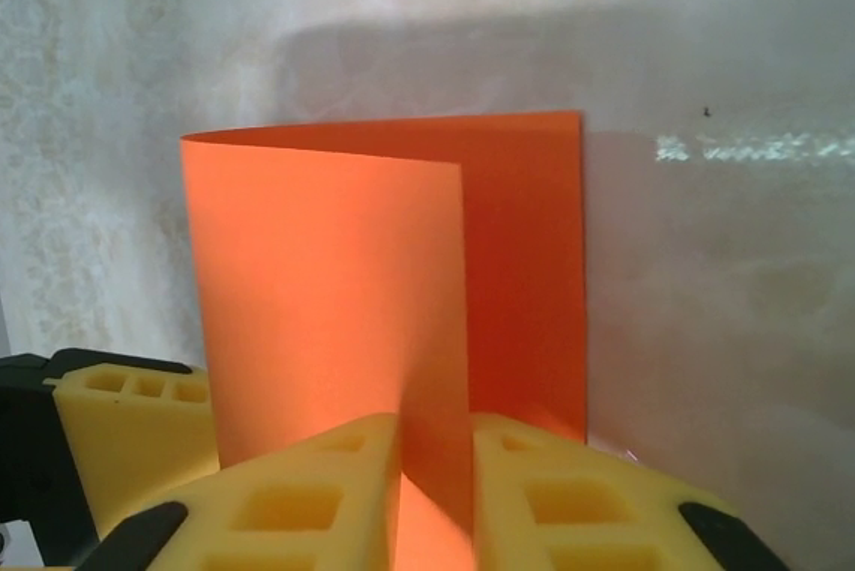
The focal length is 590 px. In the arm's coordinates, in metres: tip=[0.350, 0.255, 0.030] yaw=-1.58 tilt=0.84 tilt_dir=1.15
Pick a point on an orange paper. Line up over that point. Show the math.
Orange paper: pixel (390, 264)
Going straight down, the gripper lands at: (435, 440)
Error right in the image: about 0.000 m
Error up in the image: about 0.030 m
Image right, in the arm's axes = (cos(yaw), sin(yaw)) = (cos(-1.58), sin(-1.58)) = (-0.009, -1.000)
Image up, in the arm's axes = (-sin(yaw), cos(yaw)) = (1.000, -0.009)
Move = error right * image right + error up * image up = 0.000 * (-0.009, -1.000) + 0.030 * (1.000, -0.009) = (0.030, 0.000) m
Goal = tip + move = (0.350, 0.255) + (0.030, 0.000) = (0.380, 0.255) m
Length of the move = sqrt(0.030^2 + 0.000^2) = 0.030 m
Lined up before moving (within 0.02 m)? 0.030 >= 0.02, so no
